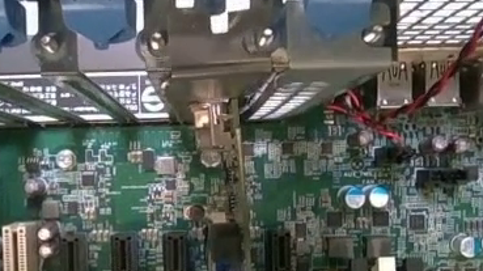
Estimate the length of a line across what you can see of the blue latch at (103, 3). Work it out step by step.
Physical size ≈ 1.2 cm
Edges: (62, 7), (133, 1)
Size in the image = √((133 - 62)² + (7 - 1)²) = 71 px
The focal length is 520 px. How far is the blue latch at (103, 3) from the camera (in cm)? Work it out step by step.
Distance = focal length × physical size / size in the image = 520 × 1.2 / 71 = 8.8 cm
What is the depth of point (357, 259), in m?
0.192
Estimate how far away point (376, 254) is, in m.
0.202
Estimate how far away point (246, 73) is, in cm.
10.3
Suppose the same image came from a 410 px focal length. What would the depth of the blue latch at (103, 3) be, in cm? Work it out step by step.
Distance = focal length × physical size / size in the image = 410 × 1.2 / 71 = 6.9 cm
